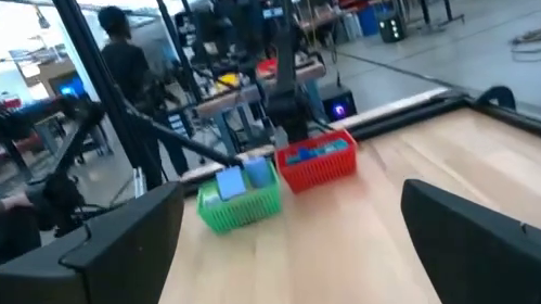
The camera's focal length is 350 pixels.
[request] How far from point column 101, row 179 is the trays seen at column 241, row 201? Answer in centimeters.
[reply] 449.2 cm
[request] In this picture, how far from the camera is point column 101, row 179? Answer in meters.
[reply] 4.538 m
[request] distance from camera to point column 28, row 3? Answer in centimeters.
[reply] 431.2 cm
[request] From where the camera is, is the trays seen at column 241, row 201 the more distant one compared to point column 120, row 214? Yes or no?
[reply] yes
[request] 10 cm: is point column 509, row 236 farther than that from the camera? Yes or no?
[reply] no
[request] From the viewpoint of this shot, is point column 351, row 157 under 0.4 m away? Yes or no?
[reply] no
